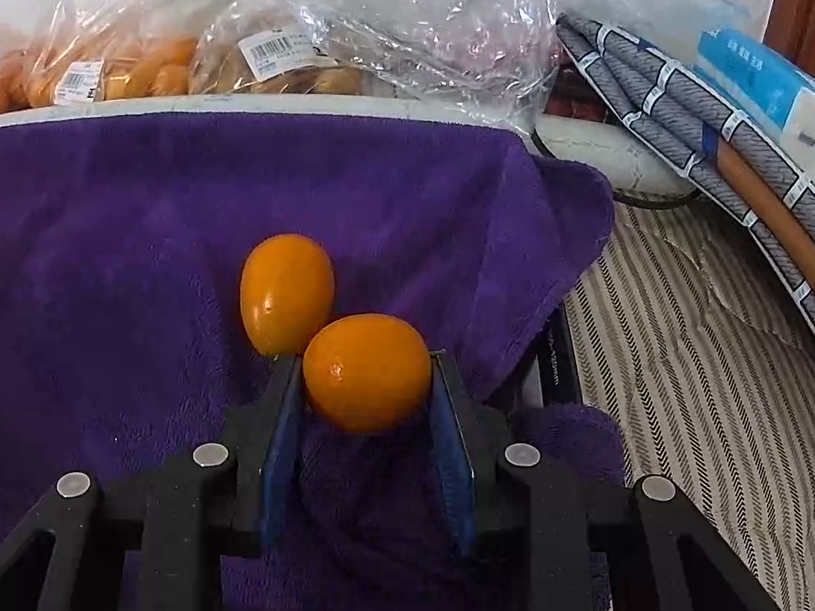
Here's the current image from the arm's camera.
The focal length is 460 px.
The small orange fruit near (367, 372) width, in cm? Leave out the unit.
3.1
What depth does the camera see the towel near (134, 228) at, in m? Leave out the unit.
0.189
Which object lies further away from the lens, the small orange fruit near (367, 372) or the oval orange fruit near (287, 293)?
oval orange fruit
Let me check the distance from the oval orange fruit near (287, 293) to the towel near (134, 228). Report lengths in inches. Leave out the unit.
3.8
